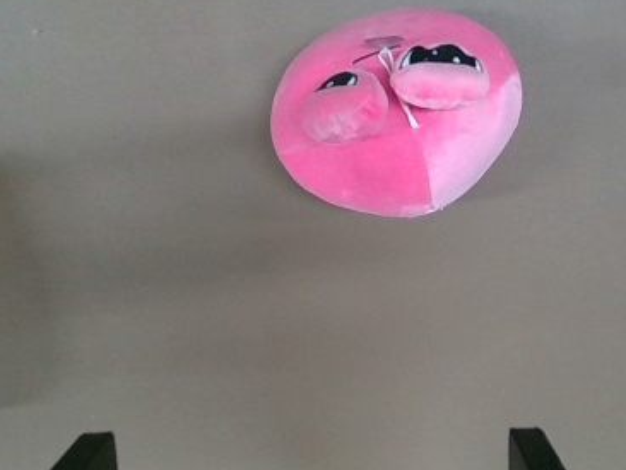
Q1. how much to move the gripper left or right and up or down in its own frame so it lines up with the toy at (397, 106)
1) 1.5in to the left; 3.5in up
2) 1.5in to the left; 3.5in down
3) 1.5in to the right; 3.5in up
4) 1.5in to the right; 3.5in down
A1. 3

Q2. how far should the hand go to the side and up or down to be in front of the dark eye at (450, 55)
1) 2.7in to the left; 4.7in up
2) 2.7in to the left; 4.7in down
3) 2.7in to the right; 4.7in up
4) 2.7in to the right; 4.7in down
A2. 3

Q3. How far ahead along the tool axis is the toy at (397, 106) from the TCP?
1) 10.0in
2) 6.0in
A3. 1

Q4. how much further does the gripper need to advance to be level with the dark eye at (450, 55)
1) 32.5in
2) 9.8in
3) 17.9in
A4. 2

